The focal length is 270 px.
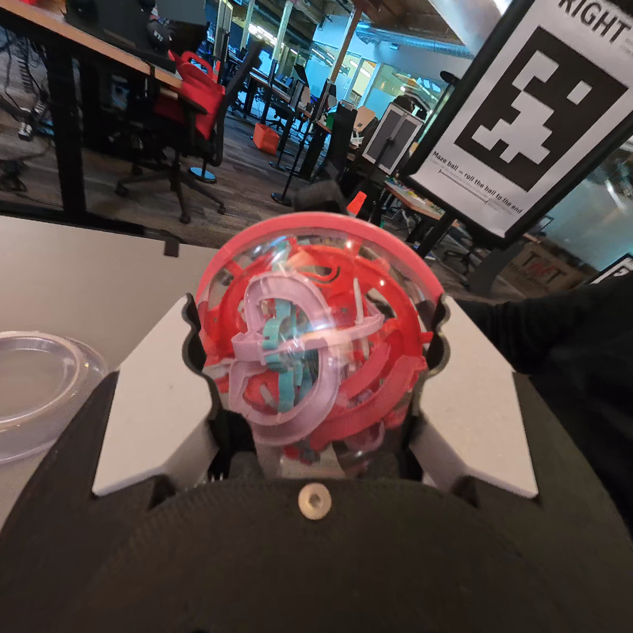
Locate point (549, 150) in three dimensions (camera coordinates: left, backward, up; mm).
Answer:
(-366, -417, 261)

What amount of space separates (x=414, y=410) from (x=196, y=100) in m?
1.895

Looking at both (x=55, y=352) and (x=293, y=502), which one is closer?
(x=293, y=502)

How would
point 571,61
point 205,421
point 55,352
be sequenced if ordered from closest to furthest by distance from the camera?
point 205,421 → point 55,352 → point 571,61

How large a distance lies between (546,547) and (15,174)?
2180 mm

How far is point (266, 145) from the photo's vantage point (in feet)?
13.610

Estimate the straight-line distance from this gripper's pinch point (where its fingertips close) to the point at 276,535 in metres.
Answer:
0.119

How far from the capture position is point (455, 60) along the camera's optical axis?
479.6 cm

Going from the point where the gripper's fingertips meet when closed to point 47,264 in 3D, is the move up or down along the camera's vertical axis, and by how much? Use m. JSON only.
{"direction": "up", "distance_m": 0.043}

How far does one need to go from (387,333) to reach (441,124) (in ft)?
1.600

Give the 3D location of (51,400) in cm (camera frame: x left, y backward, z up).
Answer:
(19.4, -19.5, -6.2)

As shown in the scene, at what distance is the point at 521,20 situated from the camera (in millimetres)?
361

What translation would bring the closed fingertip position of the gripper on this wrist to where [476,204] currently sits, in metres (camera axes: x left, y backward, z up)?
(-0.291, -0.330, 0.188)

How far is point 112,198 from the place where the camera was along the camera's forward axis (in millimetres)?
1603

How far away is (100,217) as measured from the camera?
138.1 cm

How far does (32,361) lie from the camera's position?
224mm

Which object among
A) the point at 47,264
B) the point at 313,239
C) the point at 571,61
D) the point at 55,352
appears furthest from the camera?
the point at 571,61

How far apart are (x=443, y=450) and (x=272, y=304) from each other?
9.3cm

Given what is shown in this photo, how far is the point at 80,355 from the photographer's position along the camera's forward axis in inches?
8.86

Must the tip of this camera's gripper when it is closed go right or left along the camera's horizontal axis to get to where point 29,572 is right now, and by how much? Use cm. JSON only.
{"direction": "left", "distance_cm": 4.8}

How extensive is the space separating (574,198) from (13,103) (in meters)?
6.795

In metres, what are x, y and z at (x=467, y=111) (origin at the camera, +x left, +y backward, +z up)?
(-0.242, -0.427, 0.329)

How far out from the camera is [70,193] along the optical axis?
4.026 feet

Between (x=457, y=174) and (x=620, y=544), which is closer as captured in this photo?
(x=620, y=544)

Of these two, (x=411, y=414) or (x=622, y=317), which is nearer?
(x=411, y=414)

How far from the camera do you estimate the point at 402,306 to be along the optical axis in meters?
0.130

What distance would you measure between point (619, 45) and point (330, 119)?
11.079 ft
